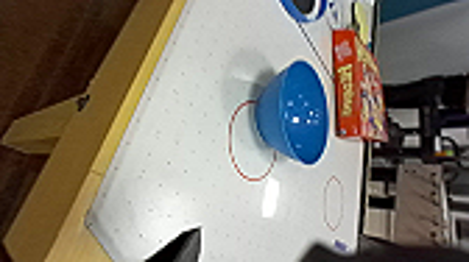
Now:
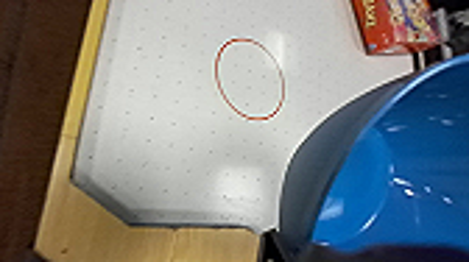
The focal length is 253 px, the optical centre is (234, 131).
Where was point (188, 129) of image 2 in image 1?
[195, 179]
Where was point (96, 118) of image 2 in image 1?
[120, 154]
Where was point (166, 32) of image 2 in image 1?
[199, 82]
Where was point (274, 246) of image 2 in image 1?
on the gripper
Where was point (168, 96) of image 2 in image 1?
[187, 143]
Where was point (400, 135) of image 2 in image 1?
hidden
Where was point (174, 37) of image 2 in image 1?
[204, 89]
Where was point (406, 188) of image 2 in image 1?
out of view
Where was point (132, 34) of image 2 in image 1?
[172, 78]
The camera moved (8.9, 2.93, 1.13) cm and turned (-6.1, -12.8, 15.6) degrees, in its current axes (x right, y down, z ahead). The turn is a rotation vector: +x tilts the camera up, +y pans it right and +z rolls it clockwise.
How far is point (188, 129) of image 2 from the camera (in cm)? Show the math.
In image 1: (195, 179)
Lens distortion: small
With the camera's turn undone = (195, 179) rotated by (6.1, 12.8, -15.6) degrees = (262, 153)
Parallax in x = 262 - 188 = 74 px
Pixels from centre = 262 - 234 = 28 px
Depth = (focal length × move right - pixels from centre × move ahead) / parallax = (253 × 8.9 - 28 × 1.13) / 74 = (2251.7 - 31.64) / 74 = 2220.06 / 74 = 30.0 cm
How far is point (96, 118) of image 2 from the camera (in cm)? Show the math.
In image 1: (120, 154)
Lens distortion: small
With the camera's turn undone = (120, 154) rotated by (6.1, 12.8, -15.6) degrees = (189, 147)
Parallax in x = 189 - 96 = 93 px
Pixels from centre = 189 - 234 = -45 px
Depth = (focal length × move right - pixels from centre × move ahead) / parallax = (253 × 8.9 - (-45) × 1.13) / 93 = (2251.7 - (-50.85)) / 93 = 2302.55 / 93 = 24.8 cm
